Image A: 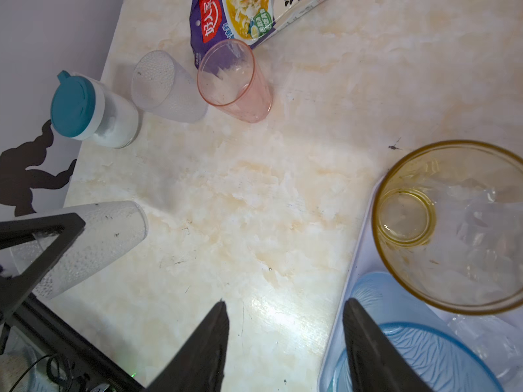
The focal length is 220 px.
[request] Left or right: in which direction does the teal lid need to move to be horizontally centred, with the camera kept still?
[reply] Right.
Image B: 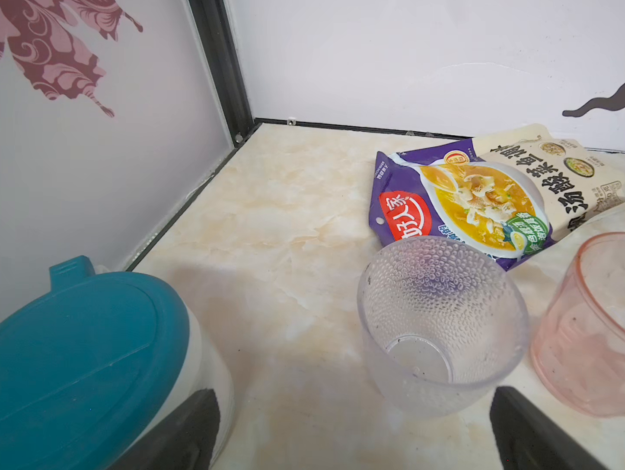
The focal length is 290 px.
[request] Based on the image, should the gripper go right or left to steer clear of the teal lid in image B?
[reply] Right.
